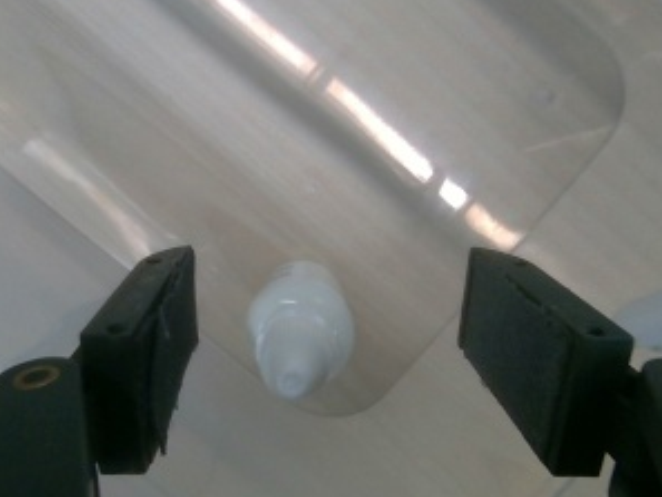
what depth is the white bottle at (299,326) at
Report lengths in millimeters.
122 mm.
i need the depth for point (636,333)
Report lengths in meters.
0.195 m.
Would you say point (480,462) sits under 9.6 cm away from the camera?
No.
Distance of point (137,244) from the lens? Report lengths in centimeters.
17.9 cm.
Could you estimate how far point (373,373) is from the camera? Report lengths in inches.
7.5 in.
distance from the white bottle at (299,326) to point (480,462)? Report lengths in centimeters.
11.9 cm.
